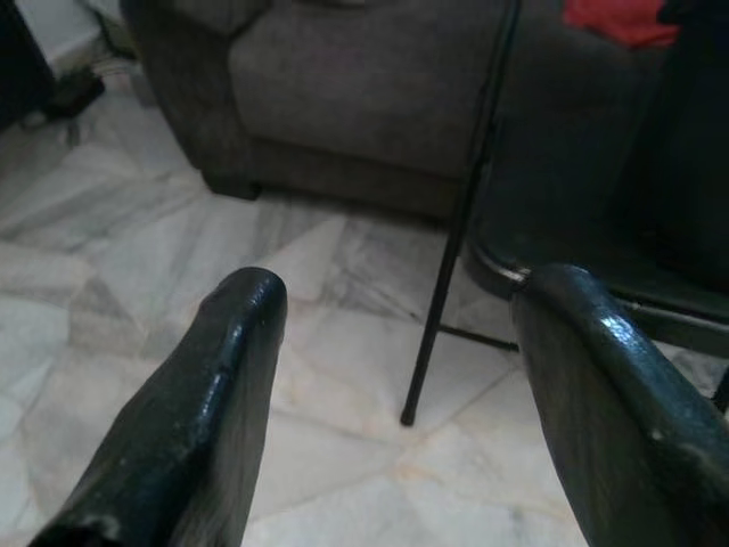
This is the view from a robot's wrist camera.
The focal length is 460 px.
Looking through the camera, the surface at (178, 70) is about 34.2 inches away.
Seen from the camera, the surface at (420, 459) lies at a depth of 28.7 inches.
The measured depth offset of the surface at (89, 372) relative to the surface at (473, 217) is 11.1 inches.
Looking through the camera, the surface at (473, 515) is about 26.8 inches away.
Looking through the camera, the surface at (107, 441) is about 2.4 inches away.
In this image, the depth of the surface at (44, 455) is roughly 28.5 inches.
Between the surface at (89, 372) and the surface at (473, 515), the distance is 27.2 inches.
